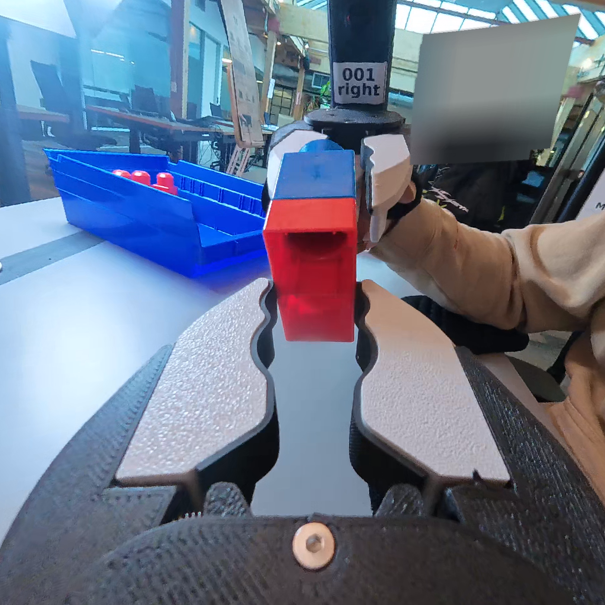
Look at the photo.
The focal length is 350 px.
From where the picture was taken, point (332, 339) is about 0.149 m away.
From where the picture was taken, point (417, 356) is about 0.089 m away.
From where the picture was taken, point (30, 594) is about 0.049 m away.
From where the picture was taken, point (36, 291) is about 0.366 m away.
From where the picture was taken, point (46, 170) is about 3.740 m away.
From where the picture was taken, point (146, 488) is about 0.061 m away.
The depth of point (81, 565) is 0.051 m.
